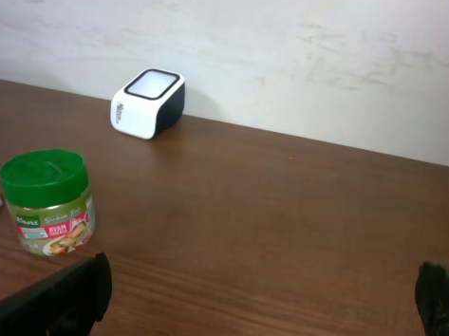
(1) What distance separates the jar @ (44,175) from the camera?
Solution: Estimated at 26.7 cm.
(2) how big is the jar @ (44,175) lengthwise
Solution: I'd say 9.9 cm.
